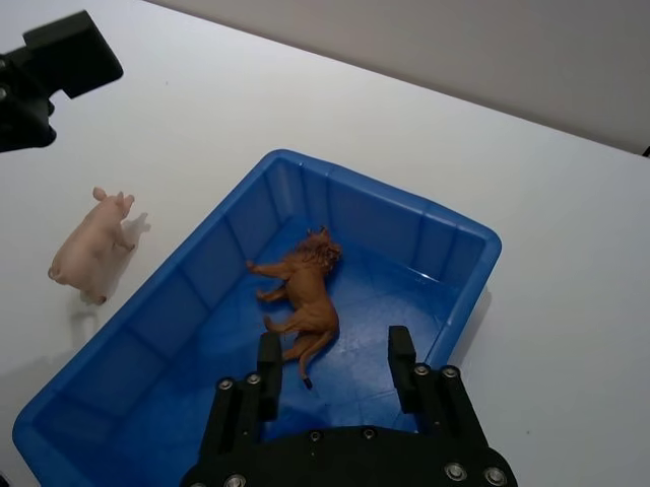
Question: Identify the one closer to the camera: pixel (x=171, y=384) or pixel (x=459, y=417).
Answer: pixel (x=459, y=417)

Question: Tell me the distance from the viewpoint to the pink doll at (x=89, y=249). Give it in mm.
Answer: 299 mm

Question: What depth does the camera see the brown doll at (x=310, y=294) at, in mm?
Answer: 277 mm

Question: Tell me the distance from the camera to pixel (x=256, y=100). Give it in mm.
Answer: 448 mm

Question: Which is closer: pixel (x=63, y=175), pixel (x=332, y=46)?
Answer: pixel (x=63, y=175)

